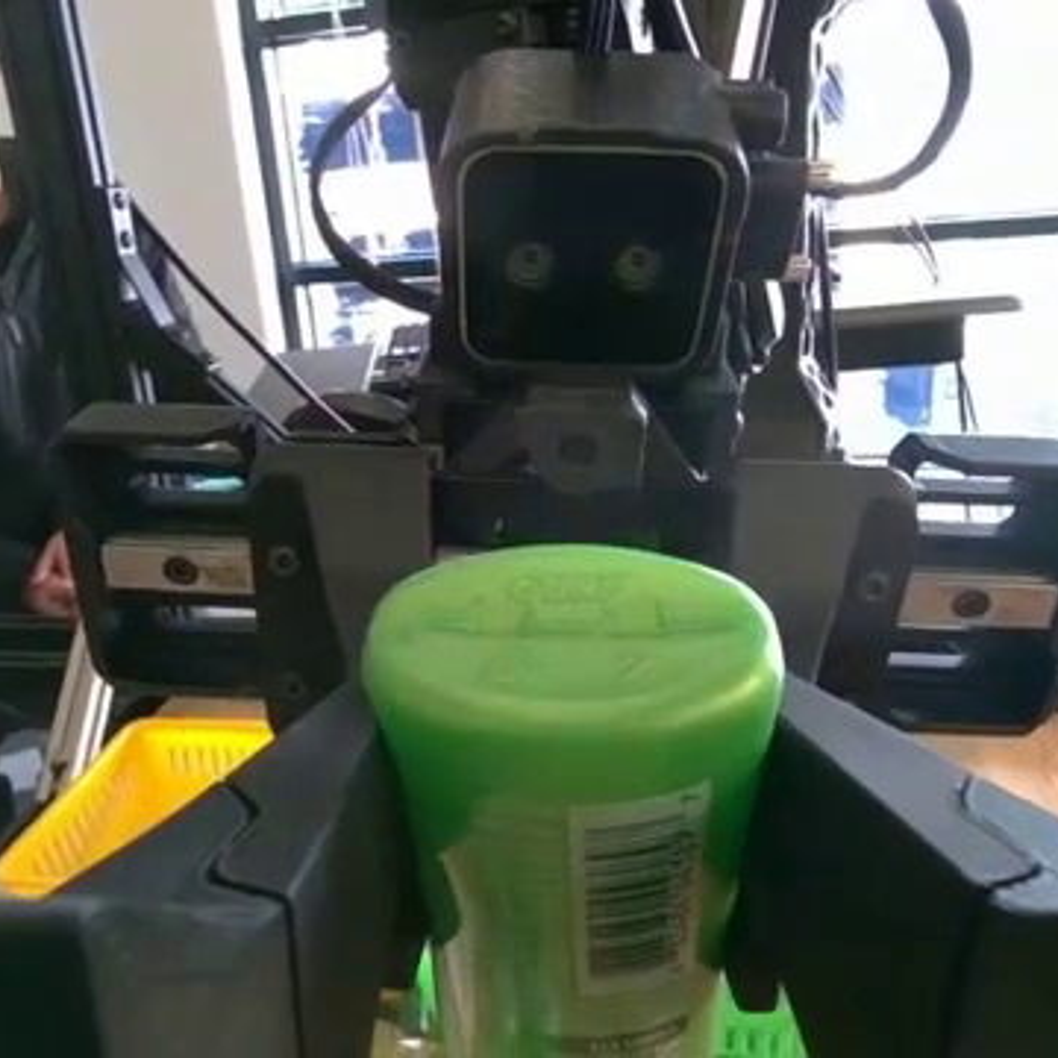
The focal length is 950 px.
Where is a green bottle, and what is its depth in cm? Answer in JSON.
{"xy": [574, 665], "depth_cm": 8.0}
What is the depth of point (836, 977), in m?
0.076
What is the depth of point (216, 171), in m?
3.115
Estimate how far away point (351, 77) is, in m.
3.104
